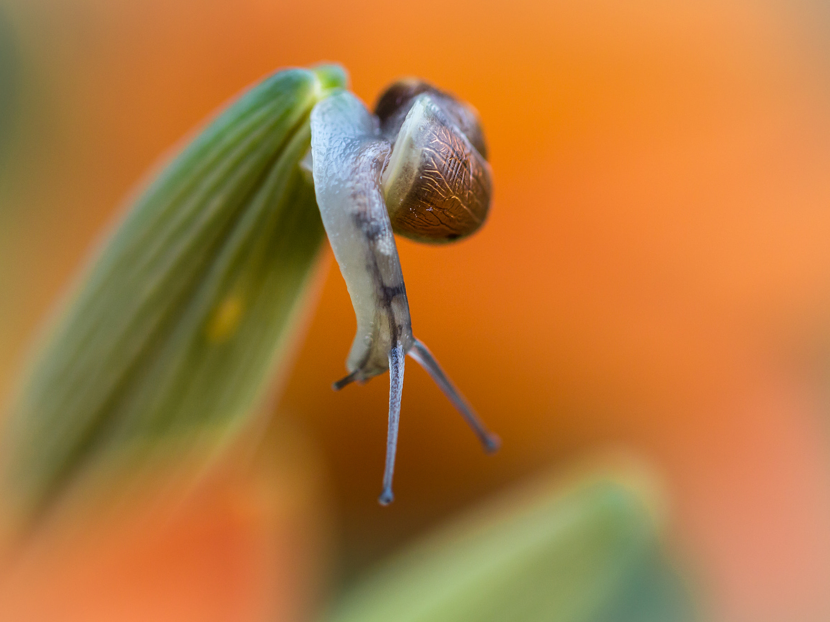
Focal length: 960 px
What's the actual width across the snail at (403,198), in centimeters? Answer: Best guess: 0.9 centimeters.
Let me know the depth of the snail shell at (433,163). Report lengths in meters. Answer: Close to 0.051 meters.
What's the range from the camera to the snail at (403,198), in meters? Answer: Maybe 0.052 meters.
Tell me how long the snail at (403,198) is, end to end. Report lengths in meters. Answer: I make the snail at (403,198) about 0.023 meters.
